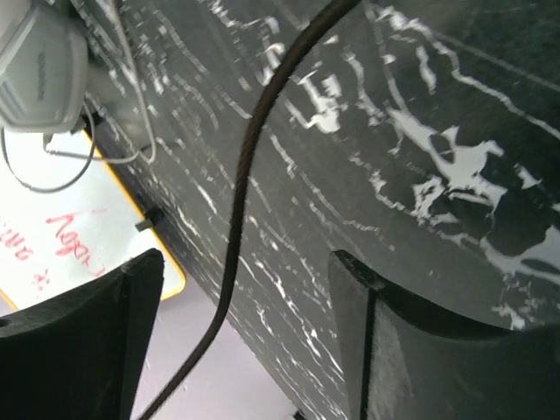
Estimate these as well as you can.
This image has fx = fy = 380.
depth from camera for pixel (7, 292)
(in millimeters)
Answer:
Maybe 557 millimeters.
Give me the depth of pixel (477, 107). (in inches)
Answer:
The camera is 3.7 inches from pixel (477, 107).
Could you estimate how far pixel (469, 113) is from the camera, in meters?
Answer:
The depth is 0.098 meters.
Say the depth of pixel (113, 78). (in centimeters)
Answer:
About 31.5 centimeters from the camera.
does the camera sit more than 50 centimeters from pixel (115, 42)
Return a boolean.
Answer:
false
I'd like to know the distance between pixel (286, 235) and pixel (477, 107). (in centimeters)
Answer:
About 15.2 centimeters apart.
